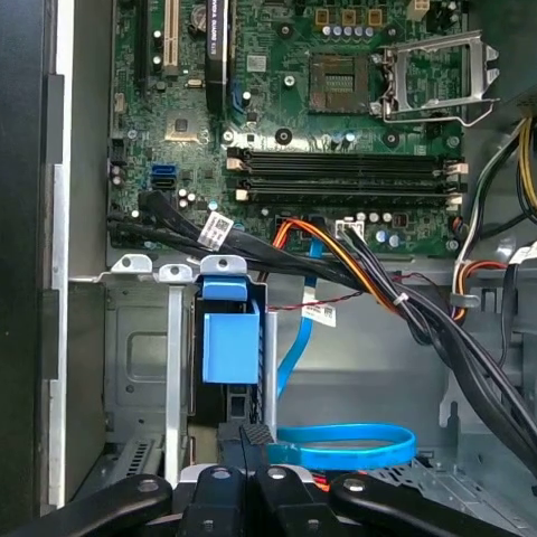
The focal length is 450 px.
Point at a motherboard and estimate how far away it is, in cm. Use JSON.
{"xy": [245, 116], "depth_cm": 30.7}
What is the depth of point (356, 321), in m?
0.32
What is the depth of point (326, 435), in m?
0.21
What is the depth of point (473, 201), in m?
0.30
